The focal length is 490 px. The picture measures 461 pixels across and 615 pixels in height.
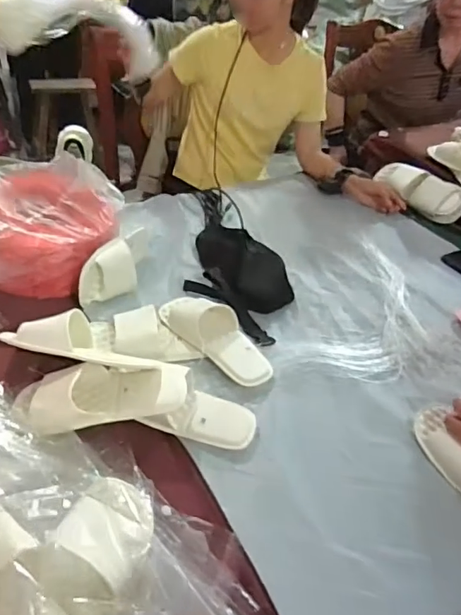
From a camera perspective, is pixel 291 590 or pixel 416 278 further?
pixel 416 278

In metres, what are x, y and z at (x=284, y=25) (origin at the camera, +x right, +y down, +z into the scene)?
(0.120, -0.671, 1.171)

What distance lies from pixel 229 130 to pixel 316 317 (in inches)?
25.00

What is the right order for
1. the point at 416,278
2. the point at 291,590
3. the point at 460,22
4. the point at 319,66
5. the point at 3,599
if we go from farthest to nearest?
the point at 460,22, the point at 319,66, the point at 416,278, the point at 291,590, the point at 3,599

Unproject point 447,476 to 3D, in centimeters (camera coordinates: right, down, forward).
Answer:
(28.6, 22.8, 70.3)

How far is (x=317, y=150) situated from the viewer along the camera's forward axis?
4.483 ft

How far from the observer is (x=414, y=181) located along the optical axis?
1.250 meters

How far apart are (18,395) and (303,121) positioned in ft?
3.428

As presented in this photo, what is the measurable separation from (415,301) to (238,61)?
0.733m

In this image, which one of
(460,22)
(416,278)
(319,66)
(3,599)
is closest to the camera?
(3,599)

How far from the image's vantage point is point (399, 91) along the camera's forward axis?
4.907ft

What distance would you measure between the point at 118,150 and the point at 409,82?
2.903ft

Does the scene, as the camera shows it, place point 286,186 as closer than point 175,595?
No

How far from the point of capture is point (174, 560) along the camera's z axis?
0.546m

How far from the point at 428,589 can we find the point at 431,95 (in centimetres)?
138.1

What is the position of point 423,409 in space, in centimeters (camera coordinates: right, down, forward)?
(28.3, 15.4, 77.8)

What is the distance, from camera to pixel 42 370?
2.396 ft

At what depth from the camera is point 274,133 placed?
4.376 feet

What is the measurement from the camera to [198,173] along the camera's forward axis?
4.414 feet

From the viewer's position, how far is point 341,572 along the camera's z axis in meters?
0.611

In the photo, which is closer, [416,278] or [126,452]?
[126,452]

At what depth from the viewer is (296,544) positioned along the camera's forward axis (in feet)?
2.064

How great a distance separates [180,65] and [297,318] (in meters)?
0.775
